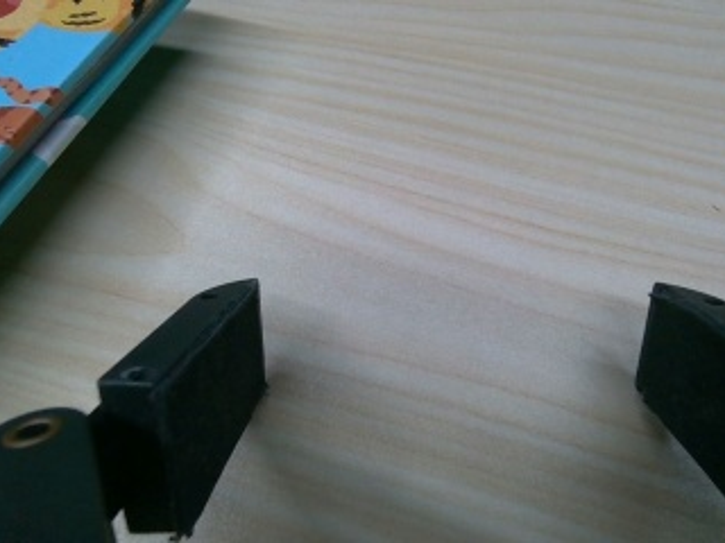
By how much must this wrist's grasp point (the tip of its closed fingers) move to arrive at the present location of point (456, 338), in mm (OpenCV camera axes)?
(2, 8, -6)

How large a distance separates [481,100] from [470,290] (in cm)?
6.3

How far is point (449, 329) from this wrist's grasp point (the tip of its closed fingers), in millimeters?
8

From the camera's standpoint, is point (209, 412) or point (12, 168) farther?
point (12, 168)

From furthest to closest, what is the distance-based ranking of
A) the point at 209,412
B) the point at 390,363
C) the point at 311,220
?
the point at 311,220 > the point at 390,363 > the point at 209,412

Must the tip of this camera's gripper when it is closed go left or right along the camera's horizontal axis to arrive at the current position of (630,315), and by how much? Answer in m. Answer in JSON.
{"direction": "right", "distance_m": 0.041}

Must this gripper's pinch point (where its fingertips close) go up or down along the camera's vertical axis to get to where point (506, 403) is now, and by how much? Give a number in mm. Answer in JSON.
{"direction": "down", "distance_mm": 20}

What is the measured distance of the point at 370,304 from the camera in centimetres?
11.1

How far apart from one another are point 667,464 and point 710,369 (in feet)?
0.103

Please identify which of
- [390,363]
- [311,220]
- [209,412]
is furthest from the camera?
[311,220]

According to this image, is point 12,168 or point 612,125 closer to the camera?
point 12,168

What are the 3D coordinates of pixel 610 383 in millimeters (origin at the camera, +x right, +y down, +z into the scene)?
(51, 23, 97)

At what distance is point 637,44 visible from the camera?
0.489 feet

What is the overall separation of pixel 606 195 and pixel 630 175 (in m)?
0.010

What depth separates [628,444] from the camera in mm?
91

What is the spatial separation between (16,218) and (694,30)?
0.206m

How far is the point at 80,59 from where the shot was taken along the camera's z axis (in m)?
0.111

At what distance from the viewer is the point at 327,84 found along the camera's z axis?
148mm

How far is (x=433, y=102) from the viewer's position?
0.464 ft

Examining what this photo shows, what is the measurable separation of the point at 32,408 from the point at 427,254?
0.292 feet

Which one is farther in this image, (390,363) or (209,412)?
(390,363)

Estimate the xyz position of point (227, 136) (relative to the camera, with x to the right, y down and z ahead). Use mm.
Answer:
(-37, -38, 140)

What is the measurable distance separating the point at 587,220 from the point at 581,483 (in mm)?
62

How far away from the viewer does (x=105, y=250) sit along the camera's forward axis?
12.4 centimetres

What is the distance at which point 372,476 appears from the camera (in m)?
0.093

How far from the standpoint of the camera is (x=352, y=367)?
104 millimetres

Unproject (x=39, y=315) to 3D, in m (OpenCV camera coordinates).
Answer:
(-0.072, 0.010, 0.116)
